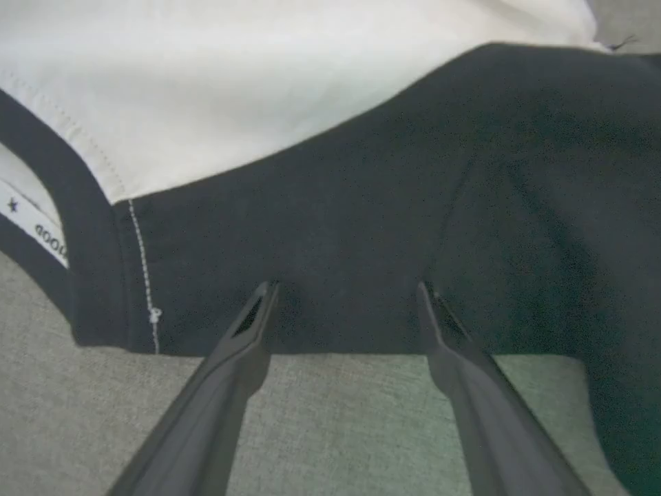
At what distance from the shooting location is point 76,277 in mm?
112

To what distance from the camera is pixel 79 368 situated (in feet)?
0.41

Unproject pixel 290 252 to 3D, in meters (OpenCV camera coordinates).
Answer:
(-0.013, 0.002, 0.112)

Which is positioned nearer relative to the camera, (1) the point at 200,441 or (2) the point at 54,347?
(1) the point at 200,441

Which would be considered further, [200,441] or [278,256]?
[278,256]

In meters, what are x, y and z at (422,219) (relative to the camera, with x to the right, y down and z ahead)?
(0.030, -0.009, 0.108)

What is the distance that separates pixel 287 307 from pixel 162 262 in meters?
0.04

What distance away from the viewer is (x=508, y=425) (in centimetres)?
6.0

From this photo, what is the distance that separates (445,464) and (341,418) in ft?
0.13

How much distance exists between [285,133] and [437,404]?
0.11 metres

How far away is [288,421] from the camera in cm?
12.1

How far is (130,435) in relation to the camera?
123 mm

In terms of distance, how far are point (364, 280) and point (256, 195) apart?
0.147 feet

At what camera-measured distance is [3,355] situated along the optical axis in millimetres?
126

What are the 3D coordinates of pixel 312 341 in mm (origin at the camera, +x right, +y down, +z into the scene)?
(-6, 31, 113)

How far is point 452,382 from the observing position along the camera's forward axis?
0.249 feet

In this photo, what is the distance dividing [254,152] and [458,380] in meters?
0.09

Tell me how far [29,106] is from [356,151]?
10.7cm

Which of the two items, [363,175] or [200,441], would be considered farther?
[363,175]

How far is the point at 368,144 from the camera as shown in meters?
0.10

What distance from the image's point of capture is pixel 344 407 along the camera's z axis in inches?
4.70
